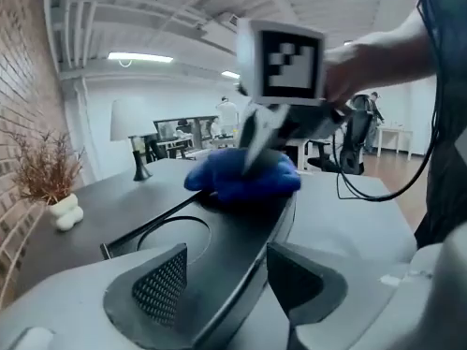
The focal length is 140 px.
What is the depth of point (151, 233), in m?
0.149
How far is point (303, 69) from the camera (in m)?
0.080
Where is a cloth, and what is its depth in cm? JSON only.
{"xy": [216, 175], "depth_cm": 20.2}
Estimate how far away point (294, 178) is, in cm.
18.2
